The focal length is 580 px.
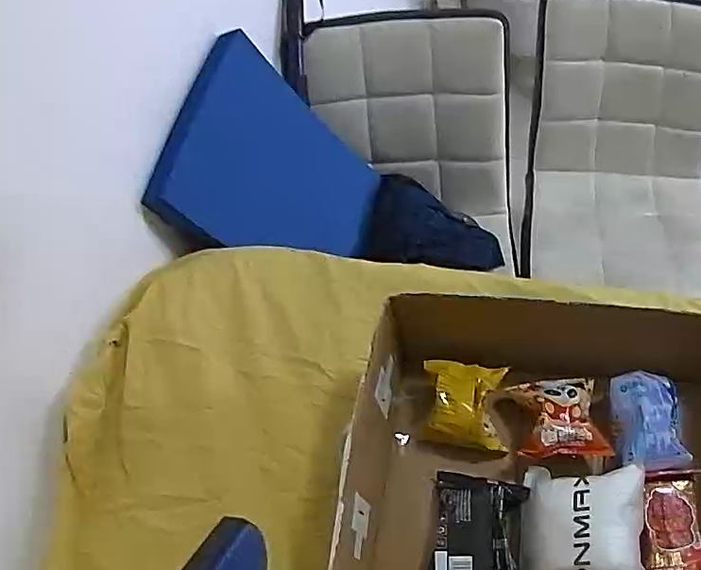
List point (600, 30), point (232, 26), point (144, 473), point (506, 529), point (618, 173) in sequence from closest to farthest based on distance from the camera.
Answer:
1. point (506, 529)
2. point (144, 473)
3. point (232, 26)
4. point (600, 30)
5. point (618, 173)

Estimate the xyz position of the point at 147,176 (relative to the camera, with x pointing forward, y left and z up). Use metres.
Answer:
(0.691, 0.259, 0.137)

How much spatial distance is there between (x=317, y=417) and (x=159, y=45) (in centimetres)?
49.2

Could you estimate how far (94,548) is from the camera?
1.575 feet

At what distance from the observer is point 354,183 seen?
0.999m

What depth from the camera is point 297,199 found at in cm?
87.7

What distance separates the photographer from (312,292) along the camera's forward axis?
2.127 feet

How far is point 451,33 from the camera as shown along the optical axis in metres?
0.915

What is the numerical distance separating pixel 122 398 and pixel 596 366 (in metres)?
0.476

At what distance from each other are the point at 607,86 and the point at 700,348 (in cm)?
75.9

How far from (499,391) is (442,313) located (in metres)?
0.096

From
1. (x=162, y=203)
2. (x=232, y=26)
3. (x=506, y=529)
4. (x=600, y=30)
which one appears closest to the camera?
(x=506, y=529)

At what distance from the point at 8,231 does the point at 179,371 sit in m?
0.230

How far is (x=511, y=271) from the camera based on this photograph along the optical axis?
1019 millimetres

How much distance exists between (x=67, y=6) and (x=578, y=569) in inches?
27.39

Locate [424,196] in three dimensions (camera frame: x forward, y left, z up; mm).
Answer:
(1069, -134, 166)

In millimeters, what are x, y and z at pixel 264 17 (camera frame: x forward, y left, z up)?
(892, 164, 442)

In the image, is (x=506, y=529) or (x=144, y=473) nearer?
(x=506, y=529)

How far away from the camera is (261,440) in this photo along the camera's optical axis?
53.1 centimetres

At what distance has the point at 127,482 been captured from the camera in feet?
1.711

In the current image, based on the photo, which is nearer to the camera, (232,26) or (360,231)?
(232,26)

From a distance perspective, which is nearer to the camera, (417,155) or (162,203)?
(162,203)

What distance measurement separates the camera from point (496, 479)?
1.512 ft
